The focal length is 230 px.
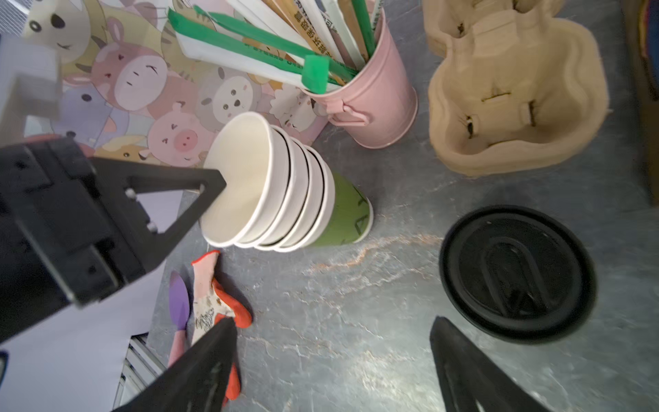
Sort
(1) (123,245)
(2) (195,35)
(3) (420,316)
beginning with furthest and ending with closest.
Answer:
1. (3) (420,316)
2. (2) (195,35)
3. (1) (123,245)

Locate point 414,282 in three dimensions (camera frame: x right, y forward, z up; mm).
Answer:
(86, 239, -79)

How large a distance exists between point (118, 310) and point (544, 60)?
0.805m

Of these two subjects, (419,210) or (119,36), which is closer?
(119,36)

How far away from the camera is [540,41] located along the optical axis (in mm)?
172

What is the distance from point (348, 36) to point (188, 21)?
0.388 feet

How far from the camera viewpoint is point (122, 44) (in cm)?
17.0

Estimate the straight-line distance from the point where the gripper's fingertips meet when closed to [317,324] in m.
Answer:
0.216

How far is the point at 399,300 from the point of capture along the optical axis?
243mm

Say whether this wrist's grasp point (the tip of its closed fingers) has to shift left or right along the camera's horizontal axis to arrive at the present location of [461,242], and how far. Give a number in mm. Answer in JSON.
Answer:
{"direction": "right", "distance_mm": 97}

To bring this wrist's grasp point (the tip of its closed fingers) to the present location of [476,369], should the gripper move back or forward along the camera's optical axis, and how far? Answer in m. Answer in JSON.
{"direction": "back", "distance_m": 0.028}

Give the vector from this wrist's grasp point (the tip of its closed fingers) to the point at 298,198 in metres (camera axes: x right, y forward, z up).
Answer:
(-0.022, 0.061, 0.052)

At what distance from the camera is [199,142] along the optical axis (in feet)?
0.813

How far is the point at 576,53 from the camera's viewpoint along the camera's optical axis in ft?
0.516

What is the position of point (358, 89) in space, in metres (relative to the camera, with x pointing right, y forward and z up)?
(0.024, 0.199, 0.089)

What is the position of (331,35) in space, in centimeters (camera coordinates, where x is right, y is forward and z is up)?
(0.0, 19.5, 12.9)

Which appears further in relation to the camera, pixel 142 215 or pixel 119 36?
pixel 119 36

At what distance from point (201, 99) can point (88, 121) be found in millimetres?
86

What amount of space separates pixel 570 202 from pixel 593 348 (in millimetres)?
101

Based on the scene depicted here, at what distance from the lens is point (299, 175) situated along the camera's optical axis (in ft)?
0.506

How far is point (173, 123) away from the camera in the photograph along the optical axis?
8.72 inches

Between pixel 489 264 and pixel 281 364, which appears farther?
pixel 281 364

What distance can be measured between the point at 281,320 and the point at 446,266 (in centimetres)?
23.5

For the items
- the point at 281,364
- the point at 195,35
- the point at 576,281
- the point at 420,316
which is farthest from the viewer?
the point at 281,364

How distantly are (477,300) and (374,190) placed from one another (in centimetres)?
15.3

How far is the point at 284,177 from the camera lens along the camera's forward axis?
145 millimetres

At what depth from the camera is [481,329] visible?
165 millimetres
